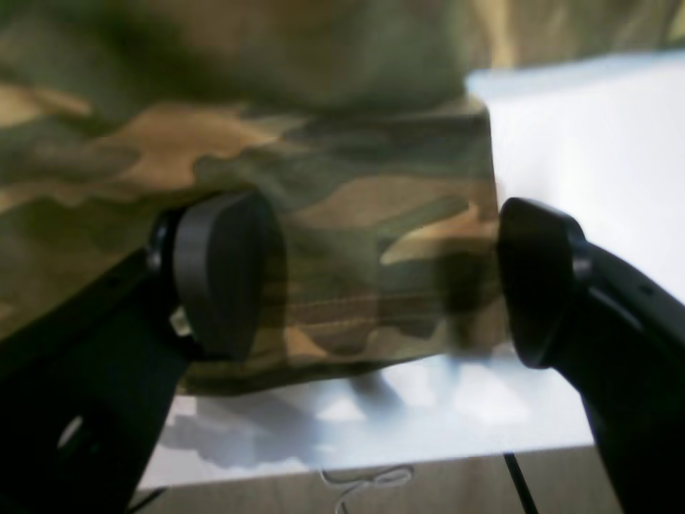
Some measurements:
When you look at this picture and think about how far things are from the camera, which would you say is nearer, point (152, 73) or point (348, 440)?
Point (152, 73).

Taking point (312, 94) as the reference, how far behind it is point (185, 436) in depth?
Roughly 3.6 cm.

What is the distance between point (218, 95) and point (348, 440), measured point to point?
Roughly 11.2 cm.

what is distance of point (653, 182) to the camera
Roughly 10.1 cm.

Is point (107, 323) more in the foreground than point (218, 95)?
Yes.

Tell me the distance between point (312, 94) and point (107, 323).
Roughly 7.2 cm.

